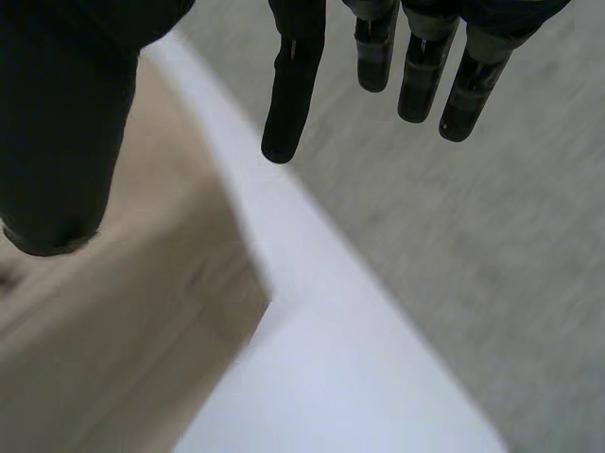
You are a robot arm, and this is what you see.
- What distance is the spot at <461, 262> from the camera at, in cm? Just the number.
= 59.7
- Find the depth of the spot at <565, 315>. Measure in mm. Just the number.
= 543
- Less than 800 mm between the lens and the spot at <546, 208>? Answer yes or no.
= Yes.
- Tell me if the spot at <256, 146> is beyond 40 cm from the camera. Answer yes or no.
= Yes.
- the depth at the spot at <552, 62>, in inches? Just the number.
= 19.8
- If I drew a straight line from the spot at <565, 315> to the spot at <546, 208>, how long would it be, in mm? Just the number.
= 163
